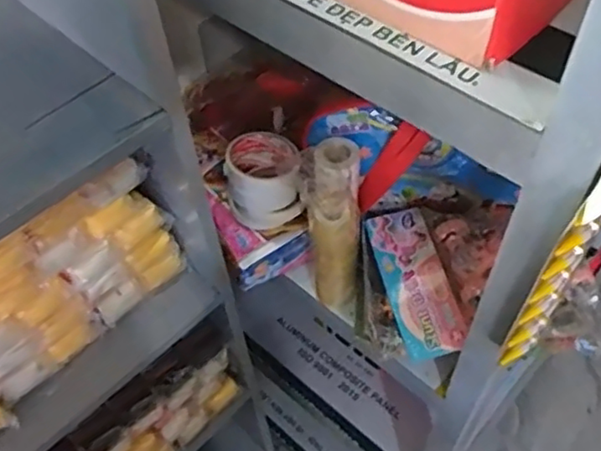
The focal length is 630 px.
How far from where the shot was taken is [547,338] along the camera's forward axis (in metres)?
0.718

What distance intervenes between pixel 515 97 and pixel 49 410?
597 mm

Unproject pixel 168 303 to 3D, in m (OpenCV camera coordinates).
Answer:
(-0.163, 0.096, 0.781)

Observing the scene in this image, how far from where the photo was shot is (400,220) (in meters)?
0.783

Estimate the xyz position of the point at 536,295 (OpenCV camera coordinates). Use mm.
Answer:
(182, 54, 486)

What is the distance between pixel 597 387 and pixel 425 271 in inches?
60.60

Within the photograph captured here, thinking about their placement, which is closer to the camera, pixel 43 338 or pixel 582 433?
pixel 43 338

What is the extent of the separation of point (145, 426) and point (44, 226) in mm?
436

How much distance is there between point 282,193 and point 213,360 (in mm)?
331

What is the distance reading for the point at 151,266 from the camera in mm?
759

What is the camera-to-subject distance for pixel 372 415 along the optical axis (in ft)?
3.937

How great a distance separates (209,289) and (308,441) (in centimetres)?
105.7

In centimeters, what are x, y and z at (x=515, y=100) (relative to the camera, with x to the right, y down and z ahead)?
(14.0, -8.1, 40.8)

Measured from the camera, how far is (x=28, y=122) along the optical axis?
1.772 feet

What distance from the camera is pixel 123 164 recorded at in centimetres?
61.7

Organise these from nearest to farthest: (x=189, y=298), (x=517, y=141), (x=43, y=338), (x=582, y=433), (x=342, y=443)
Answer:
1. (x=517, y=141)
2. (x=43, y=338)
3. (x=189, y=298)
4. (x=342, y=443)
5. (x=582, y=433)

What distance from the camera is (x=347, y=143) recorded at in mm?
718

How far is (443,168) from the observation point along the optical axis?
73.7 cm

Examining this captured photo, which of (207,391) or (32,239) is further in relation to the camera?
(207,391)

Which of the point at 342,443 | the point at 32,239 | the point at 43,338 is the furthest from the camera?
the point at 342,443

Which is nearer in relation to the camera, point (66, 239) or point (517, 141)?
point (517, 141)

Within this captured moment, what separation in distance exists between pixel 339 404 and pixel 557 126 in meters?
0.951

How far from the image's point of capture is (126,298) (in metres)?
0.756
